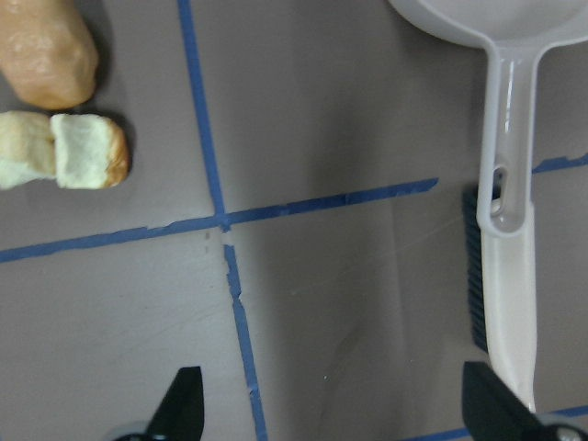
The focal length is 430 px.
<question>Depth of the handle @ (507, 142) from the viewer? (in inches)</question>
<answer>Around 11 in.</answer>
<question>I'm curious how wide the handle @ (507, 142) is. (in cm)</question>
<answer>Close to 3 cm.</answer>
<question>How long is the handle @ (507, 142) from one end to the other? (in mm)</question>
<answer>It's about 129 mm long.</answer>
